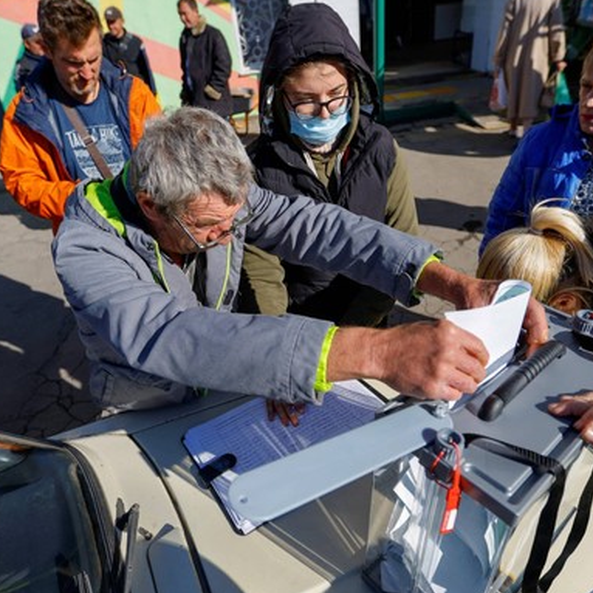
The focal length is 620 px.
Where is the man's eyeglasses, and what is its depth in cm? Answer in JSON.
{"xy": [222, 234], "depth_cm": 111.5}
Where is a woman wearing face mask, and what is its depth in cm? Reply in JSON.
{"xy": [324, 161], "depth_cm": 153.0}
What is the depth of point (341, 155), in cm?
154.2
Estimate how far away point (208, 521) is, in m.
0.965
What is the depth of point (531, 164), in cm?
170.7
